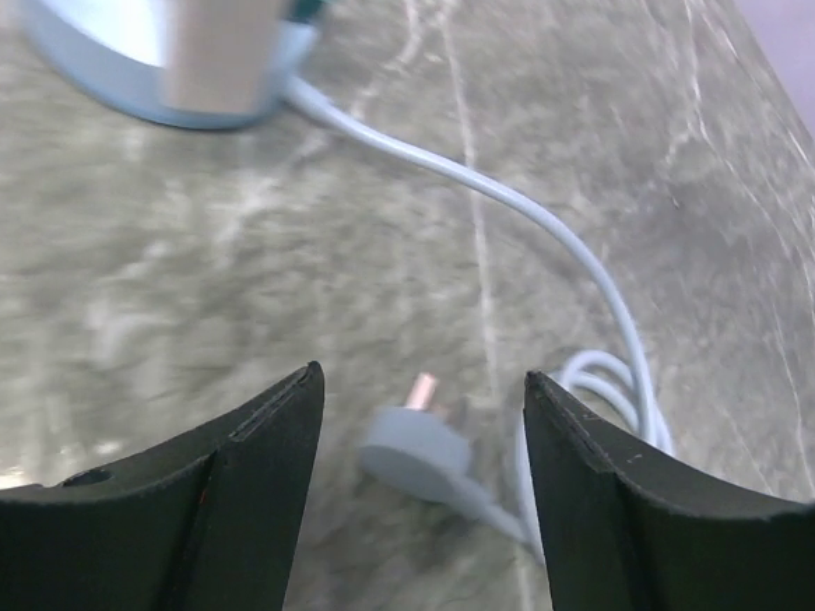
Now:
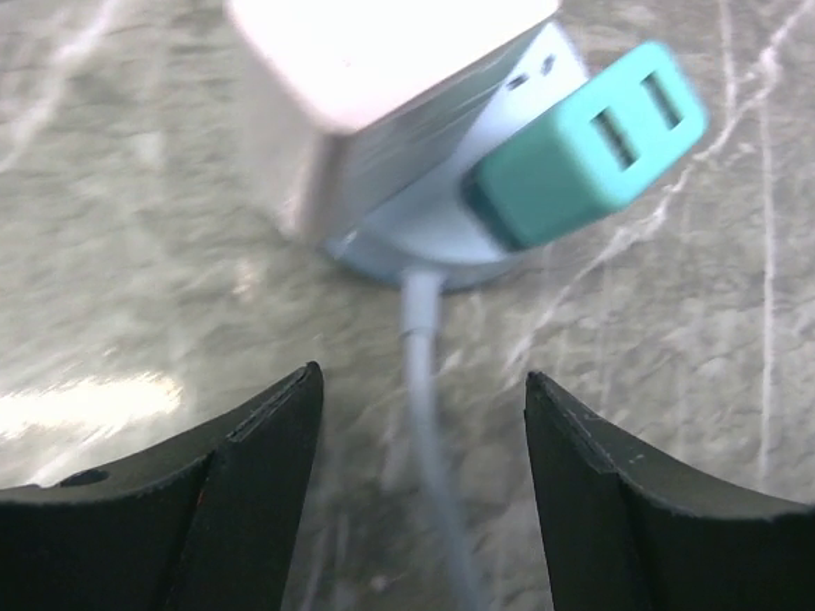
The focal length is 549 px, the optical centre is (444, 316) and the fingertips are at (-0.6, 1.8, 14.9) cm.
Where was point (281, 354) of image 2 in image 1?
out of view
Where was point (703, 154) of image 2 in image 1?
[393, 65]
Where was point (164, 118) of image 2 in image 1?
out of view
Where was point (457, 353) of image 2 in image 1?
[162, 242]
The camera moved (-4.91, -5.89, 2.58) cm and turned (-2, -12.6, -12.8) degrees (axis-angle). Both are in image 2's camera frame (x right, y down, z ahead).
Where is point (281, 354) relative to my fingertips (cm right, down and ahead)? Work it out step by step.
Match in image 1: out of view, so can't triangulate
Depth ≈ 15.3 cm
Right of the camera = (x - centre x) * depth / focal length = (281 - 444) * 15.3 / 549 = -4.5 cm
Down from the camera = (y - centre y) * depth / focal length = (354 - 316) * 15.3 / 549 = 1.1 cm
Offset = (right, down, depth) - fingertips = (-4.5, 1.1, 15.3) - (-0.6, 1.8, 14.9) = (-3.9, -0.7, 0.4) cm
Between the fingers? maybe
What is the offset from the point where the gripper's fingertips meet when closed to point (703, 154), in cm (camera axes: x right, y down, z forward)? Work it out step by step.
Match in image 1: (393, 65)
Lens distortion: small
With the camera's turn undone = (393, 65) rotated by (2, 12.6, 12.8) degrees = (575, 46)
Disparity in x = 575 - 703 = -128 px
Pixels from centre = 575 - 444 = 131 px
Depth = (focal length * move right - pixels from centre * move ahead) / disparity = (549 * (-4.91) - 131 * 2.58) / (-128) = (-2695.59 - 337.98) / (-128) = -3033.57 / (-128) = 23.7 cm
Right of the camera ≈ 11.4 cm
Down from the camera ≈ -7.1 cm
Offset = (right, down, depth) - fingertips = (11.4, -7.1, 23.7) - (-0.6, 1.8, 14.9) = (12.0, -8.9, 8.8) cm
Between the fingers? no
